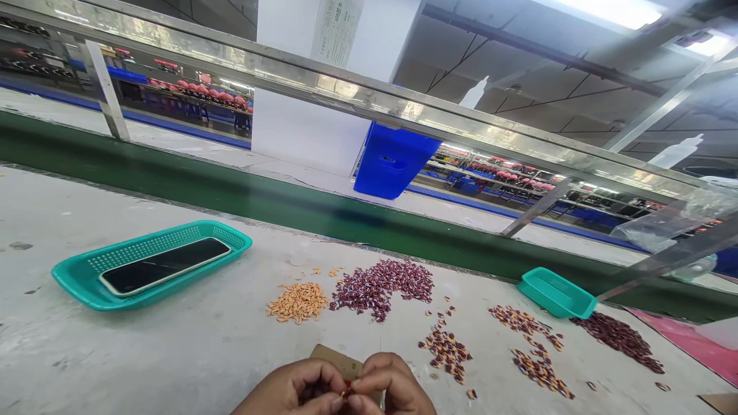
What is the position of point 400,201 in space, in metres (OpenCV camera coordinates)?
(0.183, -0.051, 1.093)

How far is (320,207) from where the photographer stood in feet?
2.493

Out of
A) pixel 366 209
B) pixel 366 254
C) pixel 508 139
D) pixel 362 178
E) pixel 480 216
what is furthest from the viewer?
pixel 480 216

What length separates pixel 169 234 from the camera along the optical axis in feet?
1.165

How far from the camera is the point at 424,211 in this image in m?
1.055

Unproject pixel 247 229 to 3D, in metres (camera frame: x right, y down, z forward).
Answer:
(-0.329, 0.078, 0.479)

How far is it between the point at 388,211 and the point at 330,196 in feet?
0.962

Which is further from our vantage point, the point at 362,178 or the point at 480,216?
the point at 480,216

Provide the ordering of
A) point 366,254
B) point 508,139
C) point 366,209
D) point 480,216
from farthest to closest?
point 480,216 → point 366,209 → point 366,254 → point 508,139

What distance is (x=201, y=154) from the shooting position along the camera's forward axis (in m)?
0.872

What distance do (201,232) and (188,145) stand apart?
3.151ft

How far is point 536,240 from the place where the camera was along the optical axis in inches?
47.79

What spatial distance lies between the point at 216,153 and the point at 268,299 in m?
1.067

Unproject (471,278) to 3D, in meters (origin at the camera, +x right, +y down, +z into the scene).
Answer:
(0.317, 0.291, 0.589)

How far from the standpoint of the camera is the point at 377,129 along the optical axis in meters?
0.788

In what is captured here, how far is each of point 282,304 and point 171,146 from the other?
1.175 m

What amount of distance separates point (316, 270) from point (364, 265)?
12.8 centimetres

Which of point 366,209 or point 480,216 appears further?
point 480,216

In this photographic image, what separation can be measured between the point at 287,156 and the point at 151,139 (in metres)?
0.649

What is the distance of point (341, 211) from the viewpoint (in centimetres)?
77.1

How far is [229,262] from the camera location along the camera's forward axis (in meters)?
0.377

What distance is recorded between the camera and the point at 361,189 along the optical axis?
1.017m
